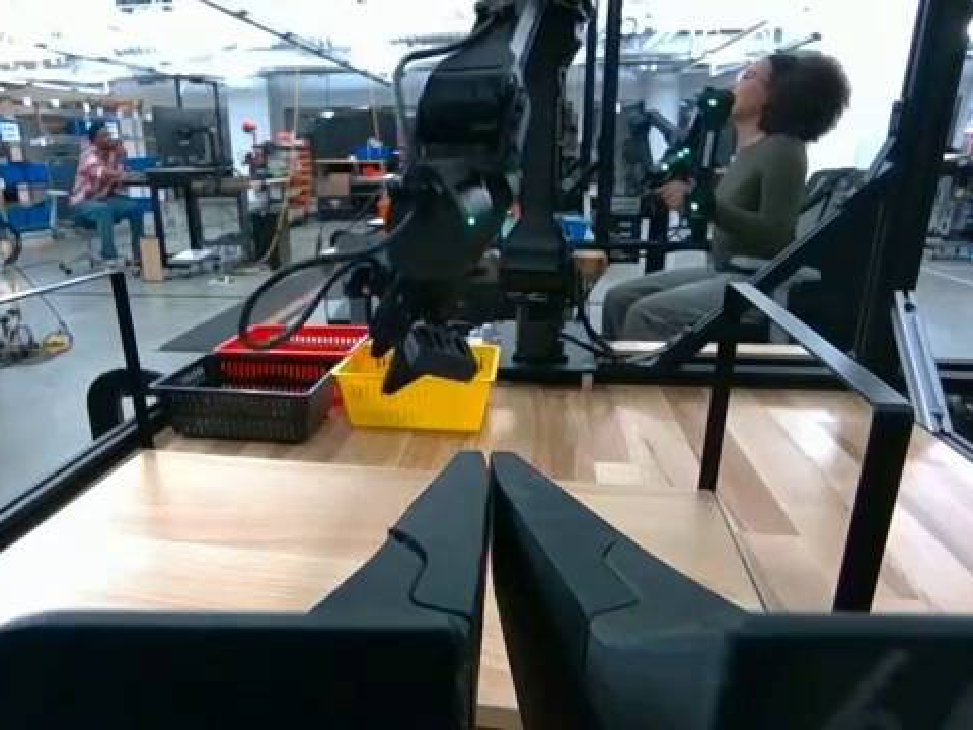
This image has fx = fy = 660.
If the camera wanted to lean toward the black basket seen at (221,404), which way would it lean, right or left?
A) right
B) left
B
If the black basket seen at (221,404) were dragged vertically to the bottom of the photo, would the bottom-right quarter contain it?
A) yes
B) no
B
